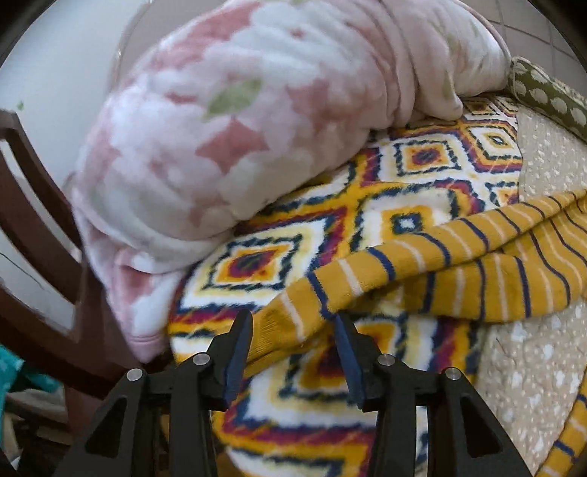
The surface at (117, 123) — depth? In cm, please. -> 15.1 centimeters
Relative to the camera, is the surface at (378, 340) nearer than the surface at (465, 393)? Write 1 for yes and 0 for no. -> 0
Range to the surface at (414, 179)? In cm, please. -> 21.1 centimeters
